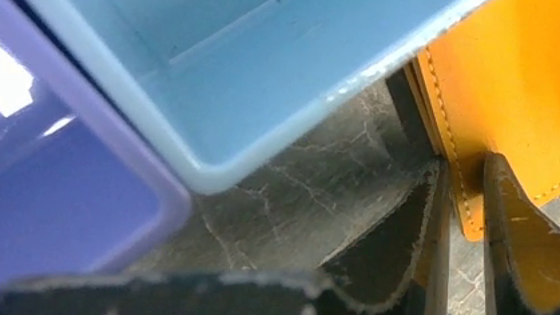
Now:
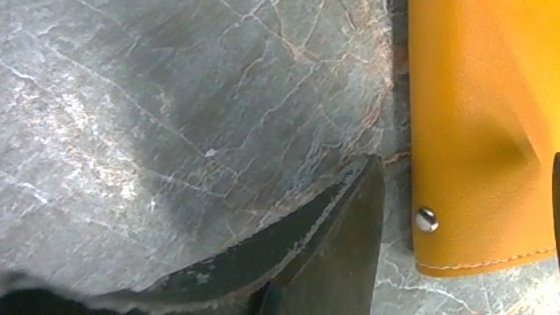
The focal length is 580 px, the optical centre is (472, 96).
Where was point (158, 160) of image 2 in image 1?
out of view
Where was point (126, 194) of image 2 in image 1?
out of view
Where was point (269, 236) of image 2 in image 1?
on the gripper
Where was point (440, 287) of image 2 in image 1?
out of view
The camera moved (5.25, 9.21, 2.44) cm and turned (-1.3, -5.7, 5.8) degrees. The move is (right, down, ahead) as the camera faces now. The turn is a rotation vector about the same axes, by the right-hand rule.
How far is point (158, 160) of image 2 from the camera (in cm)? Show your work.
Match in image 1: out of view, so can't triangulate
Depth ≈ 13.0 cm
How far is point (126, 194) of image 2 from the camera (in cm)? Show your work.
Match in image 1: out of view, so can't triangulate
Depth ≈ 12.8 cm
